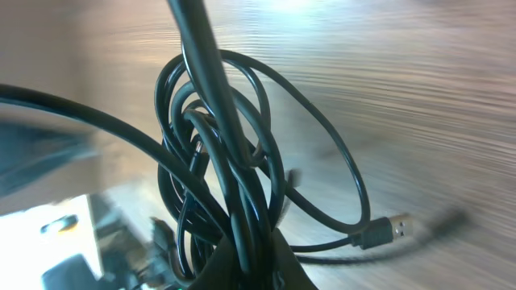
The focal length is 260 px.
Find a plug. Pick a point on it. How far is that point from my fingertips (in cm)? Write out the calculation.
Where the fingertips would meet: pixel (254, 240), depth ≈ 9.5 cm
Plug: pixel (388, 229), depth ≈ 18.4 cm
Forward = object depth − fingertip depth = 18.4 − 9.5 = 8.9 cm
Right of the fingertips ≈ 9.4 cm
Down from the fingertips ≈ 2.5 cm
Straight-line distance = √(forward² + right² + down²) = √(8.9² + 9.4² + 2.5²) = 13.2 cm
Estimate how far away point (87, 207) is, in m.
1.81
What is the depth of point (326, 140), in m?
0.21
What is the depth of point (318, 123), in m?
0.21
